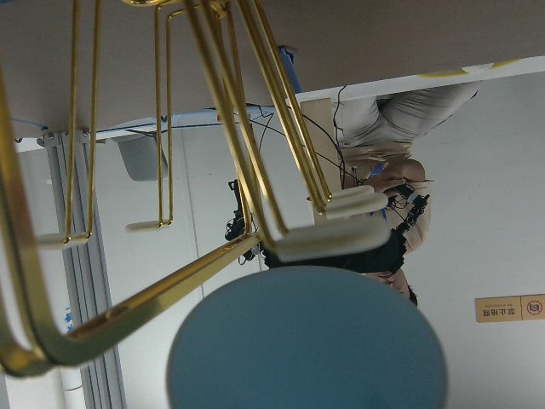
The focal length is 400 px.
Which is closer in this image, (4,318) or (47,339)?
(47,339)

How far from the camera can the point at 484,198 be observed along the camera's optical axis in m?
2.352

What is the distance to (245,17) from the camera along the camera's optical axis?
0.172m

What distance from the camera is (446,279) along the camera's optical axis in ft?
8.005

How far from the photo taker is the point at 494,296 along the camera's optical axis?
238.8 centimetres

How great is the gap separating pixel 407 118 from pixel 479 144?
3.540 ft

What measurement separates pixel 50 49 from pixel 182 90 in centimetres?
19.3

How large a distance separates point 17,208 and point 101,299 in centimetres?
65.8

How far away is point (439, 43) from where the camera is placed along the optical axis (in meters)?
0.457

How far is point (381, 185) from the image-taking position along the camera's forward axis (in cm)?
158.9

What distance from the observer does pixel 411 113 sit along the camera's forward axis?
1496 millimetres

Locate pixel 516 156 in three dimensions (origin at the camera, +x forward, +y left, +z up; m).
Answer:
(2.293, -1.420, 0.289)

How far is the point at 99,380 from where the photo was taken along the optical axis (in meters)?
0.675

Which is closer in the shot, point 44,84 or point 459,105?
point 44,84

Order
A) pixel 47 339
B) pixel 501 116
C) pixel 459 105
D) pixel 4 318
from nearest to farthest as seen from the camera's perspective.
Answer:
1. pixel 47 339
2. pixel 4 318
3. pixel 459 105
4. pixel 501 116

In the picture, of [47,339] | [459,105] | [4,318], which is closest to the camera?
[47,339]

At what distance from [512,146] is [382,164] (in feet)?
3.859

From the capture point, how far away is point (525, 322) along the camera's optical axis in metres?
2.362

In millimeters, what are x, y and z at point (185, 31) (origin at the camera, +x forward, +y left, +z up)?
(336, 74, 149)

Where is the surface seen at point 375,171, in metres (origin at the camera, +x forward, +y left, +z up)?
(1.613, -0.422, 0.140)

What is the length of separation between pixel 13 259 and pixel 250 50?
36.7 cm

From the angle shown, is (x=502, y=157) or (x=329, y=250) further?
(x=502, y=157)

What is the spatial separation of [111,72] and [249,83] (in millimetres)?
177
